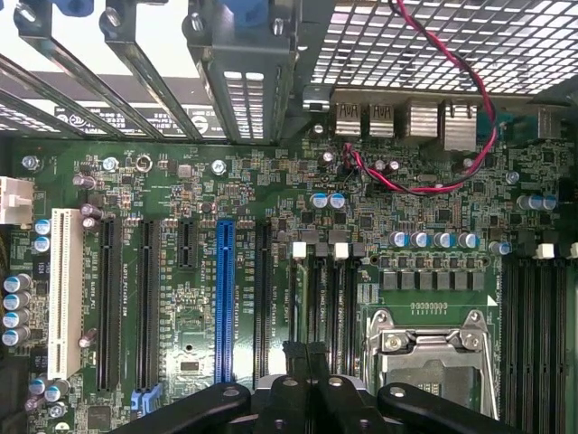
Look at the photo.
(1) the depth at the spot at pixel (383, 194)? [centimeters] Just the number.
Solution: 20.6
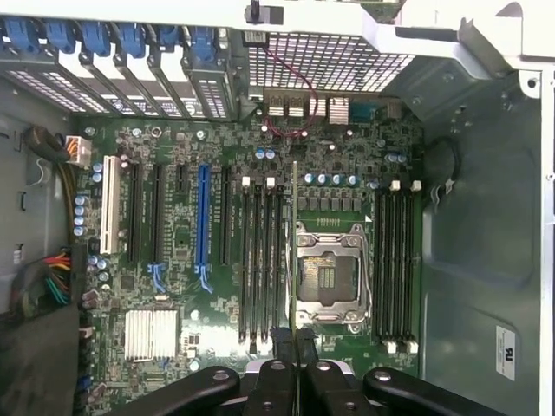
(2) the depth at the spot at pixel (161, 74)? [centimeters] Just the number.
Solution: 22.0
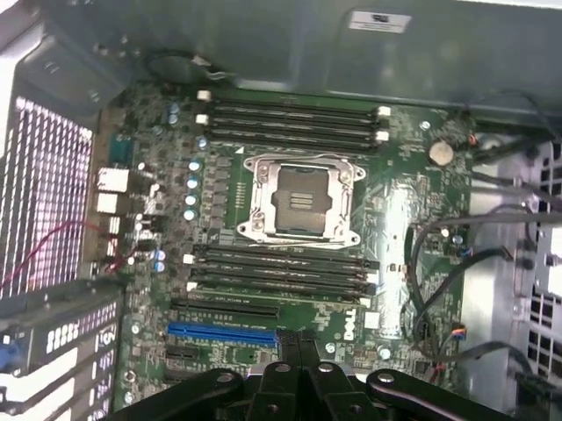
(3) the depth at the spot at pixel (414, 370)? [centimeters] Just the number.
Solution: 29.2
